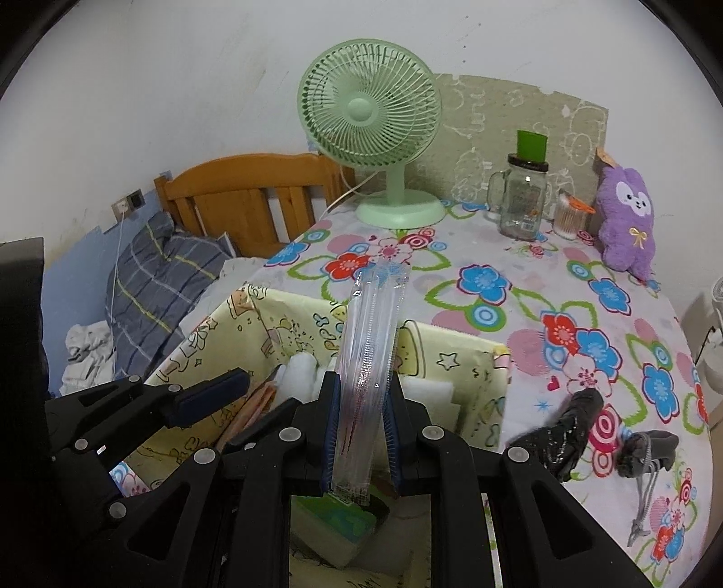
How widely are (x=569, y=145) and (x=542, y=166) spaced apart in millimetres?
162

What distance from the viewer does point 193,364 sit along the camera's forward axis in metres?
0.17

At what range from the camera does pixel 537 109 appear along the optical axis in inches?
13.56

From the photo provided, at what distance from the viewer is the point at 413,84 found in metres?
0.27

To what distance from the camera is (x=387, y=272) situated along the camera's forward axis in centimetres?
12.7

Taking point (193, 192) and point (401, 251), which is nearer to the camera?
point (401, 251)

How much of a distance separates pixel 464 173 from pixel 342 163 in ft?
0.91

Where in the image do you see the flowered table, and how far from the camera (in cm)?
(520,281), 33.2 cm

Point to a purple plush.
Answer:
[628, 217]

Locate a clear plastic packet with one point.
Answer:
[371, 335]

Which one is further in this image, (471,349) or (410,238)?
(410,238)

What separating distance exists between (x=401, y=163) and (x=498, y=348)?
34.8 centimetres

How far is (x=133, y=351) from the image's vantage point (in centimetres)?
62.9

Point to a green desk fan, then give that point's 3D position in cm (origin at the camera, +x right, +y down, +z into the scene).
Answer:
(371, 113), at (1.6, -26.4, 30.8)

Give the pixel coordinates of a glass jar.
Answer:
(522, 199)

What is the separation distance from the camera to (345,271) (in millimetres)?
383

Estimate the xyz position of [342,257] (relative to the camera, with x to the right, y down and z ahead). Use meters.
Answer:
(-0.026, -0.078, 0.412)

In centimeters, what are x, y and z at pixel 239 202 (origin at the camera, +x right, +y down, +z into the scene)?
(-38.7, -34.8, 79.5)

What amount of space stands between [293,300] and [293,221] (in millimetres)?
643

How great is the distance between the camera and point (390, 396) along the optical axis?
0.10 meters

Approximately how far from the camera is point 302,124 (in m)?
0.37

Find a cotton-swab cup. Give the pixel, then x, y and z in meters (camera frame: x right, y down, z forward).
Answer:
(567,217), at (0.389, -0.172, 0.391)

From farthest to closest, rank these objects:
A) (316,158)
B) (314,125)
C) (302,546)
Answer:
1. (316,158)
2. (314,125)
3. (302,546)
